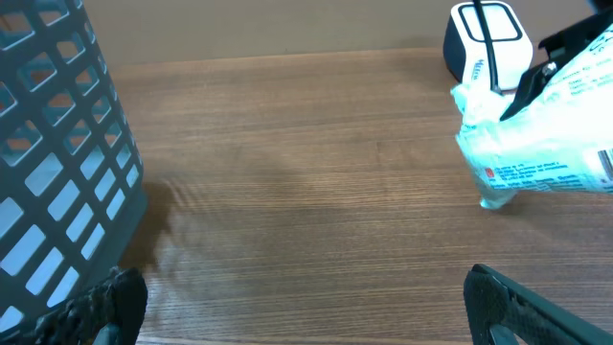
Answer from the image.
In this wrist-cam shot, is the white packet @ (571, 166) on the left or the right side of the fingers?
Right
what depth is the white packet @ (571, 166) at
135 millimeters
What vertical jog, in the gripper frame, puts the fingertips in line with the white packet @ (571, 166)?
16 millimeters up
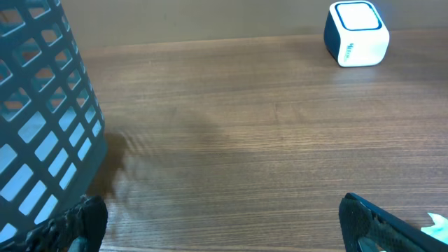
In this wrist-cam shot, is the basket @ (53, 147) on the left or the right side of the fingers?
Left
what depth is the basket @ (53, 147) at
205 millimeters
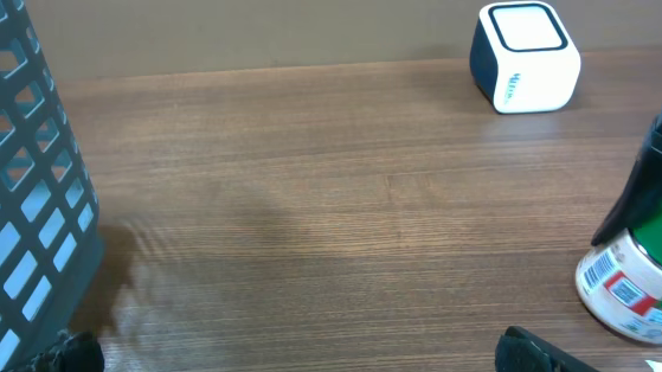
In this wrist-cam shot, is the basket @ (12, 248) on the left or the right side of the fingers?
Left
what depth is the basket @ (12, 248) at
205 millimeters
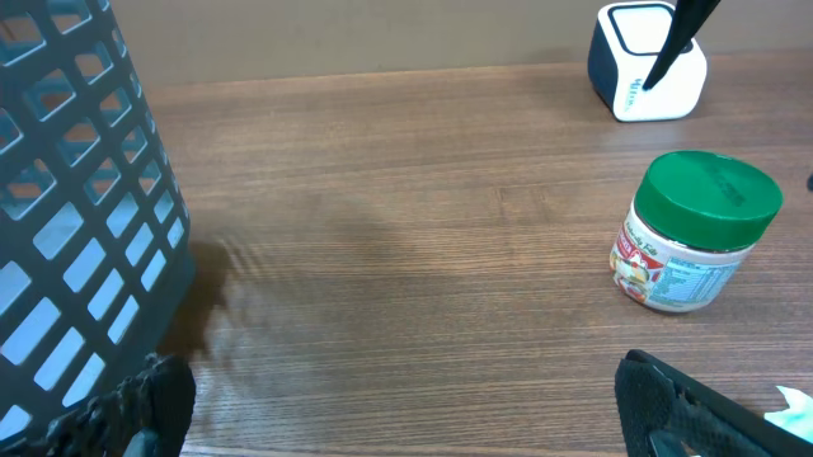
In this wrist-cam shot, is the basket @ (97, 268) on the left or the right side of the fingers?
Left
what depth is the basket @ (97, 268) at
204 millimeters
